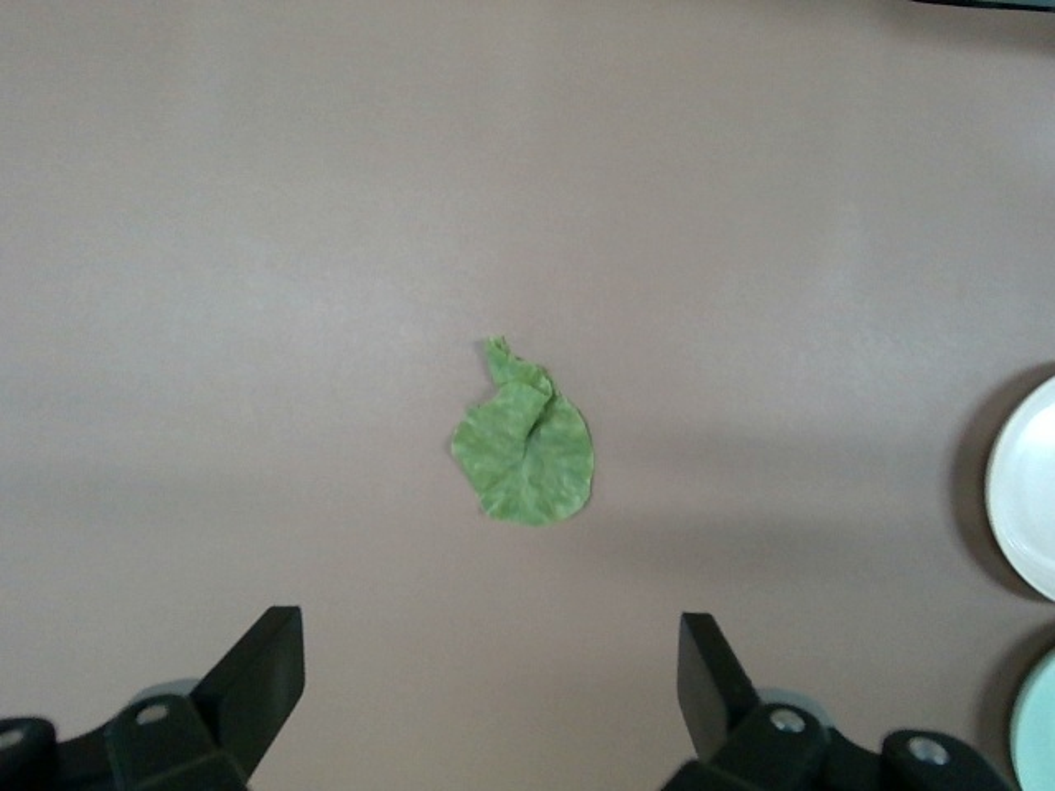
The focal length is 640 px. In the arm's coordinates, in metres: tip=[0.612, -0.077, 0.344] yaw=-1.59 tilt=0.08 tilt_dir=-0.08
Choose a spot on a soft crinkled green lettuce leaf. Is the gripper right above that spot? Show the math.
Soft crinkled green lettuce leaf: pixel (521, 445)
Going straight down, the gripper lands at: (518, 477)
Gap right in the picture ≈ 0.003 m
Gap up in the picture ≈ 0.025 m
Picture right, in the arm's axes = (cos(yaw), sin(yaw)) = (cos(-1.59), sin(-1.59)) = (-0.019, -1.000)
Picture up, in the arm's axes = (-sin(yaw), cos(yaw)) = (1.000, -0.019)
Move = gap right × picture right + gap up × picture up = 0.003 × (-0.019, -1.000) + 0.025 × (1.000, -0.019) = (0.025, -0.003) m
Goal = tip + move = (0.612, -0.077) + (0.025, -0.003) = (0.637, -0.080) m
Length of the move = √(0.025² + (-0.003)²) = 0.025 m
Lined up (within 0.02 m)? 0.025 ≥ 0.02, so no
